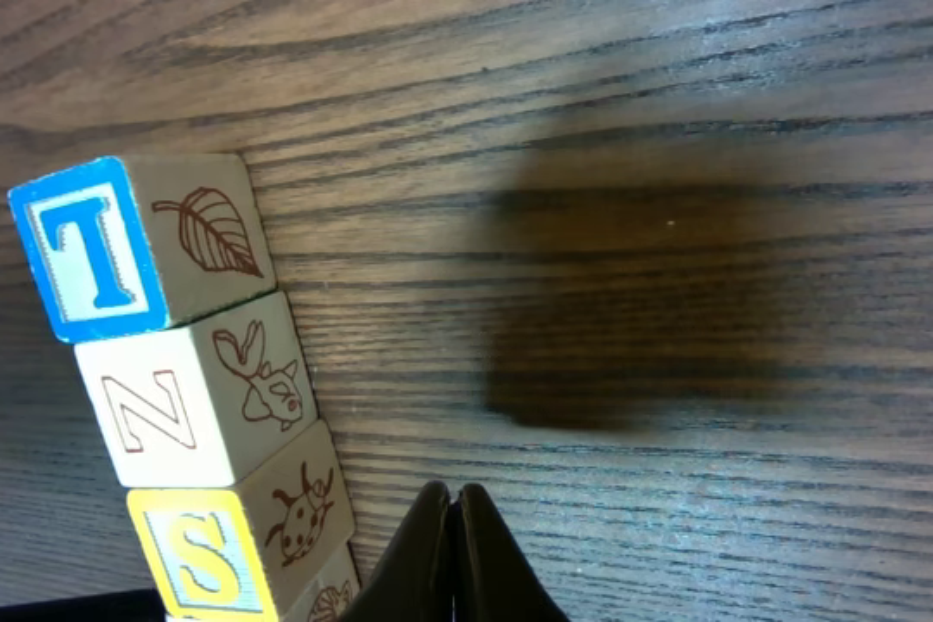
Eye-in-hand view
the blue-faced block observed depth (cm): 9.2
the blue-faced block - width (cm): 2.8
